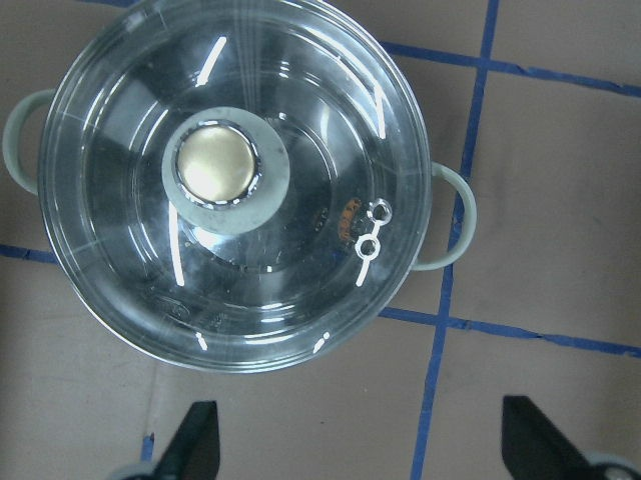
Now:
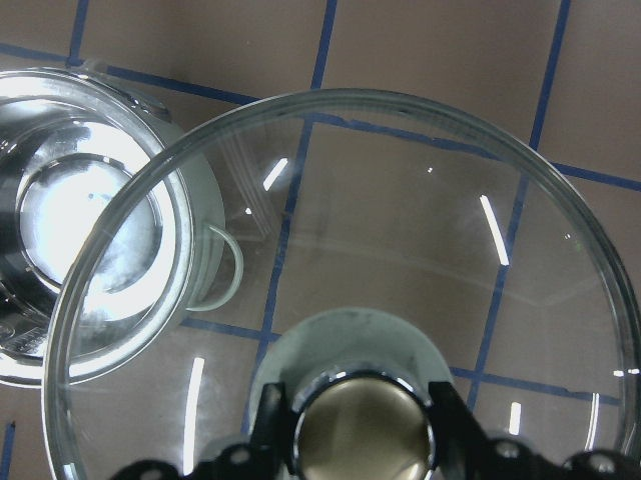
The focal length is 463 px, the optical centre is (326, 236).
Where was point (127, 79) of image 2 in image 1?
hidden
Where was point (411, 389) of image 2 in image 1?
moved
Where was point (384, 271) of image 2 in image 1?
[582, 238]
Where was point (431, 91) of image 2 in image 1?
[619, 36]
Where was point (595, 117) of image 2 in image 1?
out of view
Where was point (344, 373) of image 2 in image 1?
moved
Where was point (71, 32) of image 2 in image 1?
out of view
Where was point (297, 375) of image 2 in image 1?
moved
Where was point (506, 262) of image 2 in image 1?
out of view
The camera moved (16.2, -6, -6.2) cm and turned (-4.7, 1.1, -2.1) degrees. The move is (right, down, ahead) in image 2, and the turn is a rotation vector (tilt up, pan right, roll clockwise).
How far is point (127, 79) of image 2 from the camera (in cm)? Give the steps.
In image 1: hidden, so can't triangulate
Depth ≈ 46.1 cm
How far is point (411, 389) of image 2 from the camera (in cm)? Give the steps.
In image 1: it moved, so can't triangulate
Depth ≈ 13.4 cm
